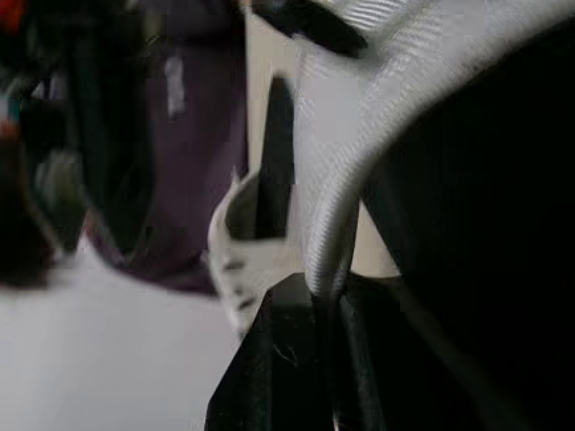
Pixel (130, 255) sits 17.9 centimeters from the camera.
Seen from the camera, pixel (9, 74) lies at a depth of 18.9 centimeters.
Pixel (347, 52) and pixel (115, 215) differ in depth, and the closer of them is pixel (347, 52).
In this image, the depth of pixel (391, 73) is roughly 7.0 centimeters.
From where the picture was taken, pixel (412, 5) is about 7.7 centimeters away.
The 3D distance between pixel (391, 73) and pixel (115, 215) comes to 12.7 centimeters.
